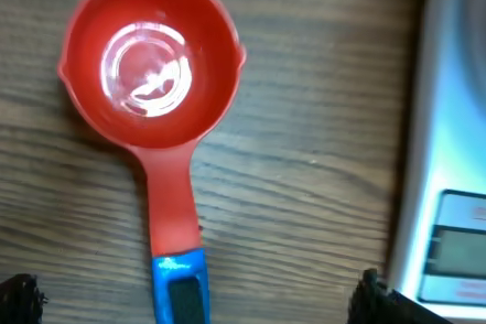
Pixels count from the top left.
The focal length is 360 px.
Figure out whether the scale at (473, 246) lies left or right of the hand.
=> Right.
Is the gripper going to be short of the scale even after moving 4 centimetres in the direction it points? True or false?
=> True.
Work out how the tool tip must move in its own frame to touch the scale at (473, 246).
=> 13.2 centimetres to the right, then 3.7 centimetres down, then 6.8 centimetres forward.
